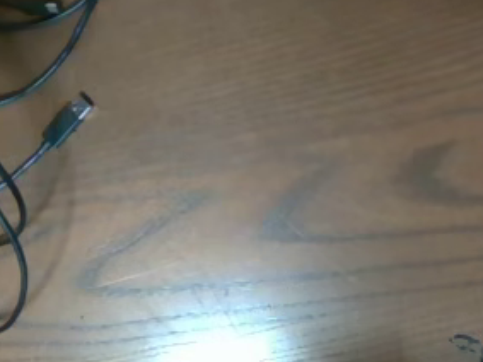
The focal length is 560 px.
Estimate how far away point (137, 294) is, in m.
0.390
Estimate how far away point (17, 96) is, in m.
0.390
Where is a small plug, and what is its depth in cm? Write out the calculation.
Position in the image: (79, 108)
Endpoints: (46, 143), (89, 97)
Span in pixels = sqrt((89 - 46)**2 + (143 - 97)**2) = 63 px
Actual span ~ 4.4 cm
Depth = focal length * actual span / span in pixels = 560 * 4.4 / 63 = 39.1 cm
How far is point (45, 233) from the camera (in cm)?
39.8
